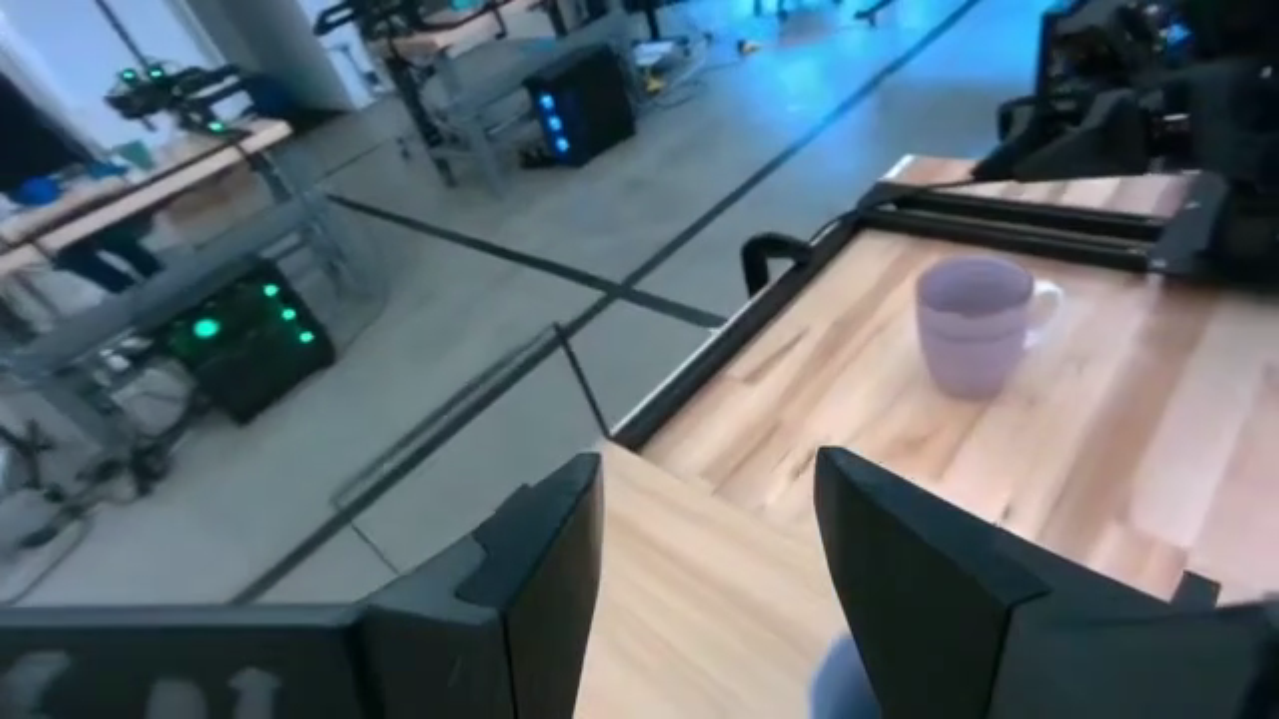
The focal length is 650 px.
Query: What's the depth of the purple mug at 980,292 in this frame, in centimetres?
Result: 52.7 centimetres
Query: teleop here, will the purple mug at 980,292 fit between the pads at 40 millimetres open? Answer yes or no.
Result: no
